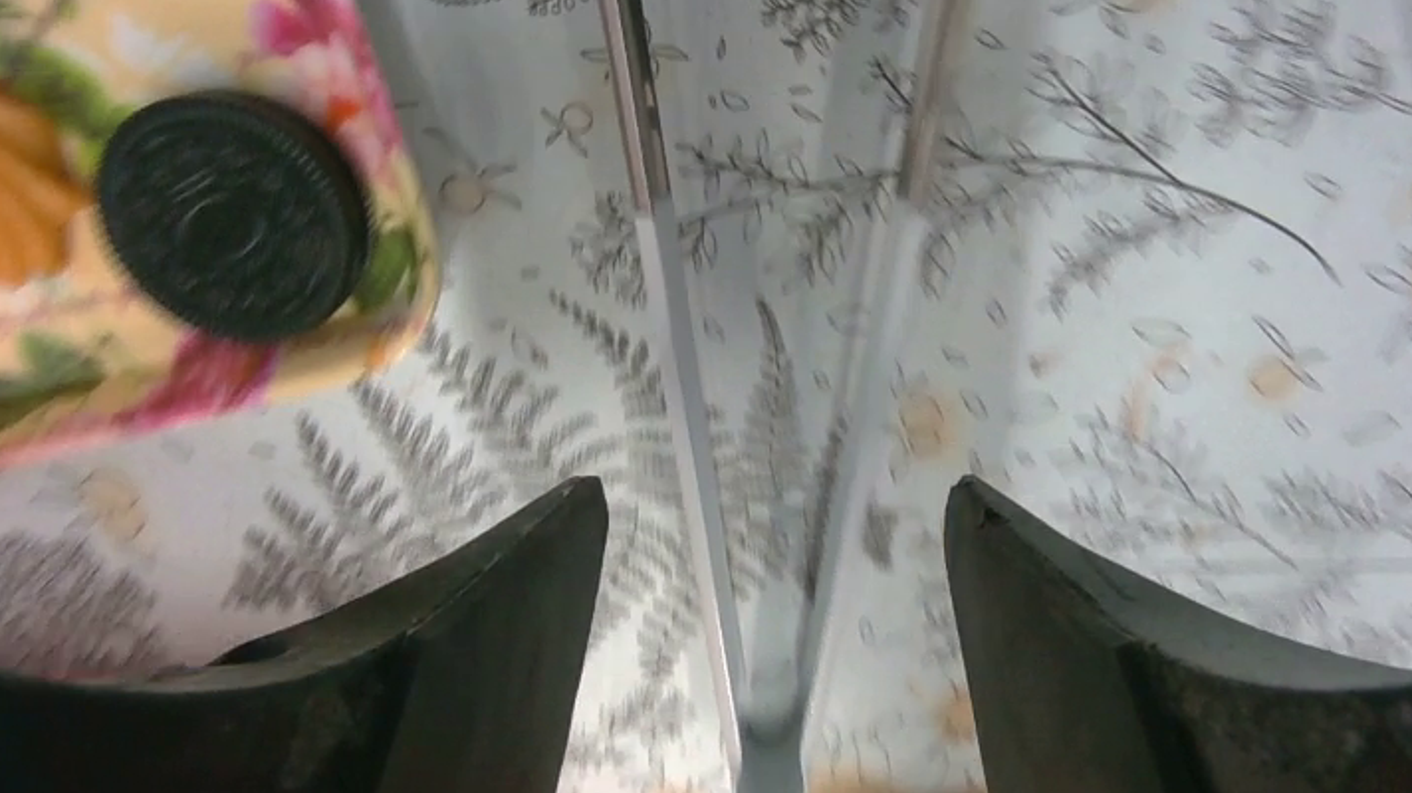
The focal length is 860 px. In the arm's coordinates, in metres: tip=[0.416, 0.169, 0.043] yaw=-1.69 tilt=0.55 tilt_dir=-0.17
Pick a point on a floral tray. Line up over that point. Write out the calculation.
Floral tray: at (110, 4)
Where the gripper would land: (766, 411)
Error right in the image ≈ -0.119 m
Error up in the image ≈ 0.082 m
Image right, in the arm's axes = (cos(yaw), sin(yaw)) = (cos(-1.69), sin(-1.69)) = (-0.119, -0.993)
Image up, in the arm's axes = (-sin(yaw), cos(yaw)) = (0.993, -0.119)
Move = error right × image right + error up × image up = -0.119 × (-0.119, -0.993) + 0.082 × (0.993, -0.119) = (0.096, 0.108) m
Target = tip + move = (0.416, 0.169) + (0.096, 0.108) = (0.512, 0.277) m
Distance to move = √(0.096² + 0.108²) = 0.144 m
Lined up to begin with (within 0.02 m)? 0.144 ≥ 0.02, so no
